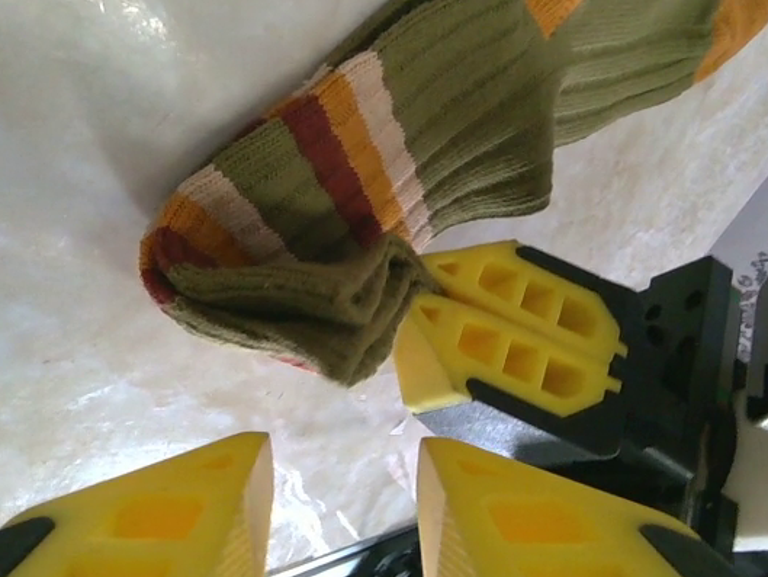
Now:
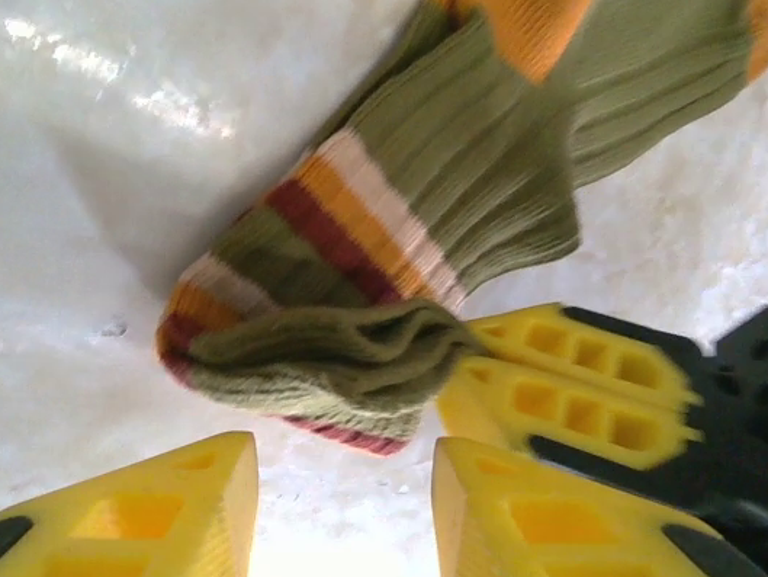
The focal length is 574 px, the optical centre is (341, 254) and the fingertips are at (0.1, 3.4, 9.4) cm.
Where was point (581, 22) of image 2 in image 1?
out of view
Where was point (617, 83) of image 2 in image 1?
[602, 55]
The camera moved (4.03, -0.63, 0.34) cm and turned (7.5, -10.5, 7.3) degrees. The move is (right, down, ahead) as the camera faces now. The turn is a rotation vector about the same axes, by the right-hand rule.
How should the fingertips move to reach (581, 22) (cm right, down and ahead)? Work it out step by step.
Match in image 1: out of view, so can't triangulate
Depth ~ 17.6 cm
Right of the camera = (x - centre x) * depth / focal length = (581 - 341) * 17.6 / 574 = 7.4 cm
Down from the camera = (y - centre y) * depth / focal length = (22 - 254) * 17.6 / 574 = -7.1 cm
From the fingertips = (right, down, depth) - fingertips = (7.4, -7.1, 17.6) - (0.1, 3.4, 9.4) = (7.3, -10.5, 8.2) cm
Would the fingertips close on that exact spot? no
